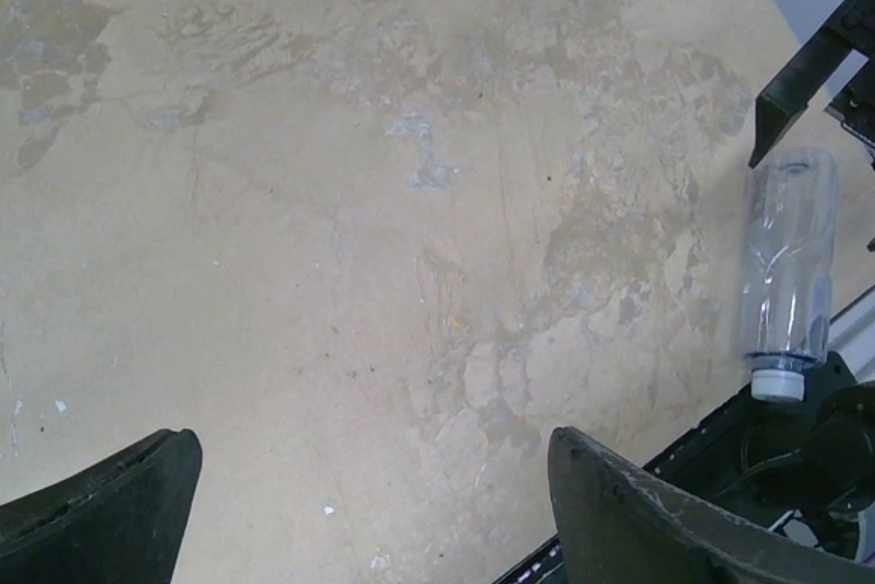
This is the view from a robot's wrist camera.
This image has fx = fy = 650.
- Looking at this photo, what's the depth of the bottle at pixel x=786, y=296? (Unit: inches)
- Approximately 17.7 inches
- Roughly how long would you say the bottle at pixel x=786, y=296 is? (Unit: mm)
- Approximately 183 millimeters
